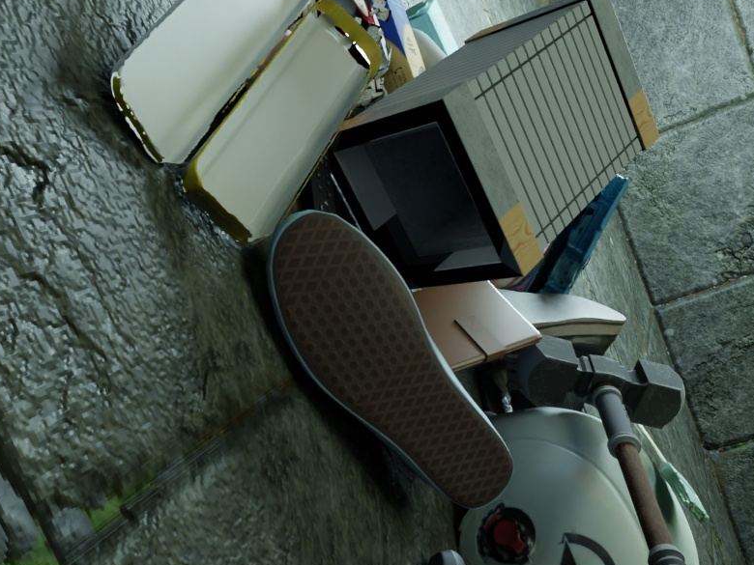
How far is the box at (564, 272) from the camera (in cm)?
96.3
